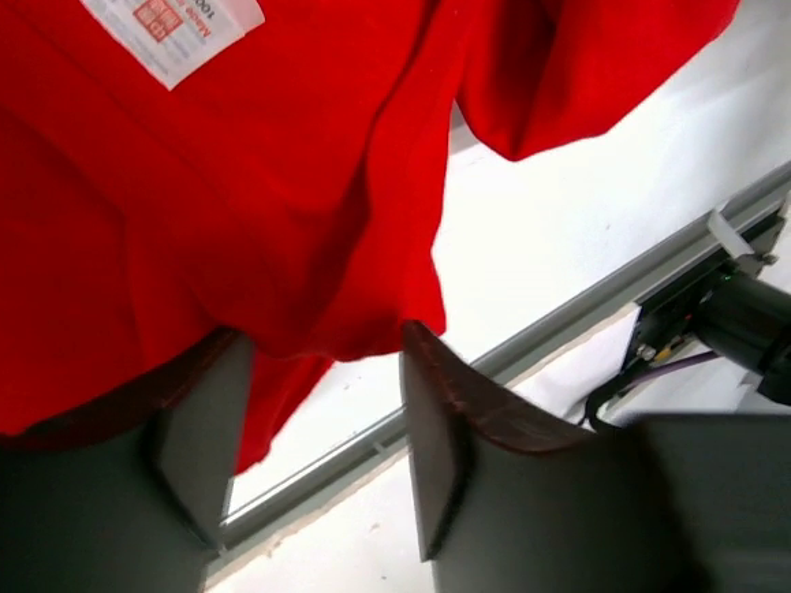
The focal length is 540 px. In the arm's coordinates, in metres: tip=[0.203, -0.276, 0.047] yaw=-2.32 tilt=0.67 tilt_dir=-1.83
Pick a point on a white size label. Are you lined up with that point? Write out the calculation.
White size label: at (170, 7)
Where the gripper would land if it went straight down: (324, 330)
Offset right in the image ≈ -0.019 m
Offset up in the image ≈ 0.081 m
Image right, in the arm's axes = (cos(yaw), sin(yaw)) = (cos(-2.32), sin(-2.32)) = (-0.681, -0.732)
Image up, in the arm's axes = (-sin(yaw), cos(yaw)) = (0.732, -0.681)
Move = offset right * image right + offset up * image up = -0.019 * (-0.681, -0.732) + 0.081 * (0.732, -0.681) = (0.072, -0.041) m
New position = tip + move = (0.203, -0.276) + (0.072, -0.041) = (0.275, -0.317) m
Length of the move = sqrt(0.072^2 + (-0.041)^2) = 0.083 m
Lined up (within 0.02 m)? 0.083 >= 0.02, so no
